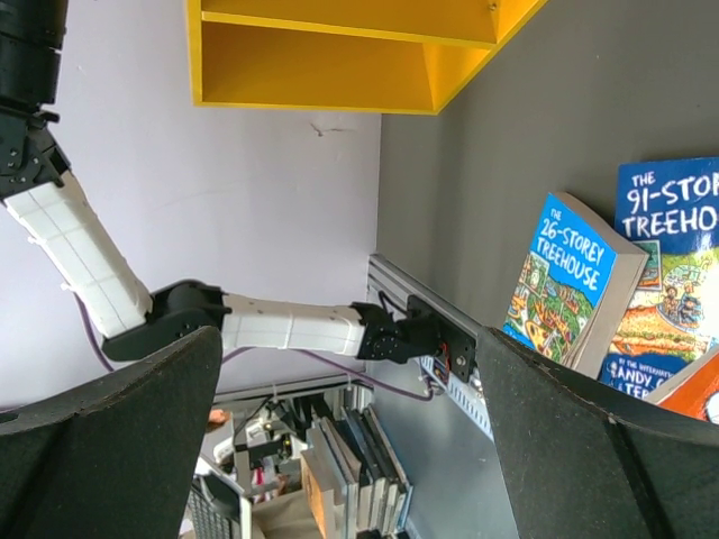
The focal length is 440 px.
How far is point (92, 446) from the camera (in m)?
0.076
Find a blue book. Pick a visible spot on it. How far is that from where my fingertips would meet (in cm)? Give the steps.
Where the fingertips would meet: pixel (348, 333), depth ≈ 14.9 cm
Blue book: pixel (667, 199), depth ≈ 32.2 cm
Forward = object depth - fingertip depth = 32.2 - 14.9 = 17.3 cm
Right of the fingertips ≈ 23.2 cm
Down from the fingertips ≈ -7.5 cm
Total distance = sqrt(forward^2 + right^2 + down^2) = sqrt(17.3^2 + 23.2^2 + (-7.5)^2) = 29.9 cm
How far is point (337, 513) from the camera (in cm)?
83.9
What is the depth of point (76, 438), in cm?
7.1
